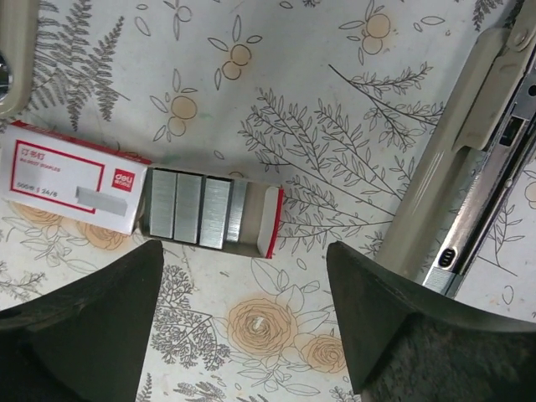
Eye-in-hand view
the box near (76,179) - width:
3.9 centimeters
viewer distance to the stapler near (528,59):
12.6 centimeters
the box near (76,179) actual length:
6.8 centimeters
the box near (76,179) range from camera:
17.8 centimeters
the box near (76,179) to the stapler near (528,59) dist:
19.4 centimeters
